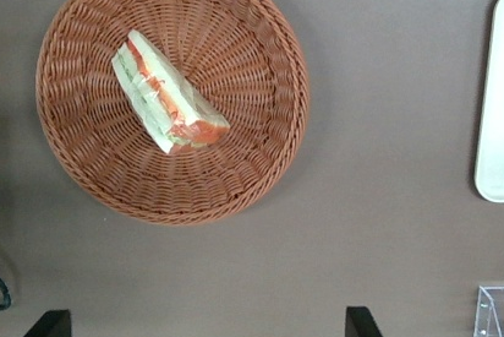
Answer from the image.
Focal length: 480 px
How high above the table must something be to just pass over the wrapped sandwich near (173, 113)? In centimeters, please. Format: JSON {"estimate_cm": 10.2}
